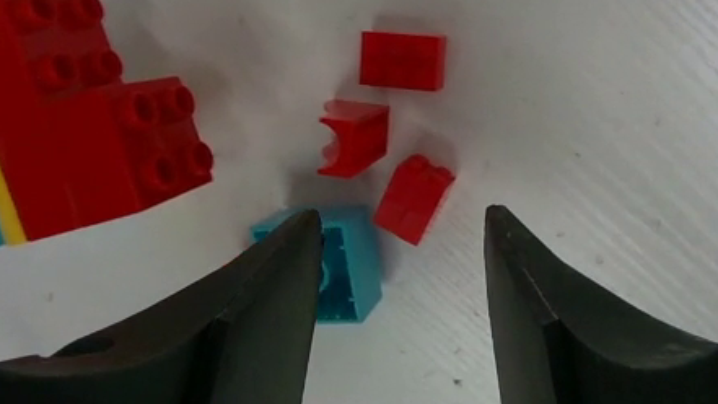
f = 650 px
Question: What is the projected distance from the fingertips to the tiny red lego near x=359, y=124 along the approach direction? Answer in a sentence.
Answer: The approach-axis offset between the TCP and the tiny red lego near x=359, y=124 is 33 millimeters.

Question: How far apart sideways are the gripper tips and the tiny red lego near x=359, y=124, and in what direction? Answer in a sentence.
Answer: The lateral shift required before the jaws line up with the tiny red lego near x=359, y=124 is 12 millimeters left.

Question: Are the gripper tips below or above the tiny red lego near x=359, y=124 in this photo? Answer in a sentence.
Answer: The gripper tips appear below the tiny red lego near x=359, y=124 in the photo.

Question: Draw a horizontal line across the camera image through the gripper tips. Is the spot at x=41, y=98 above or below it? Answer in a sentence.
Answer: In the camera image, the spot at x=41, y=98 is above the gripper tips.

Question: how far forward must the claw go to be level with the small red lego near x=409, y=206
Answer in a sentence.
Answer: Along the gripper's pointing direction, the small red lego near x=409, y=206 lies ahead of the fingertips by 23 millimeters.

